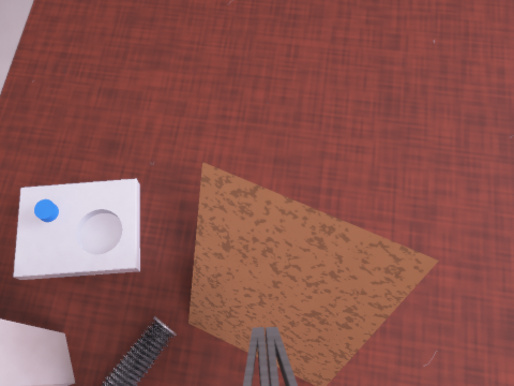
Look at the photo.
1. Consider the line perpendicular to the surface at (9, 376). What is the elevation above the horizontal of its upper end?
about 0 degrees
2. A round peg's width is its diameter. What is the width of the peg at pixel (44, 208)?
about 12 millimetres
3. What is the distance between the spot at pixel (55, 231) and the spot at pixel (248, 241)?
about 150 millimetres
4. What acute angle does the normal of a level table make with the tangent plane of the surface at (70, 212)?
about 90 degrees
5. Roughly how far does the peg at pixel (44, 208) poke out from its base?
about 7 millimetres
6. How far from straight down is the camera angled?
about 20 degrees
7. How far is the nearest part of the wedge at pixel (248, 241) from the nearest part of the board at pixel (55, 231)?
about 40 millimetres
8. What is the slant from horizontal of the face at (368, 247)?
about 72 degrees
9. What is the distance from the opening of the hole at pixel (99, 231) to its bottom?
about 8 millimetres
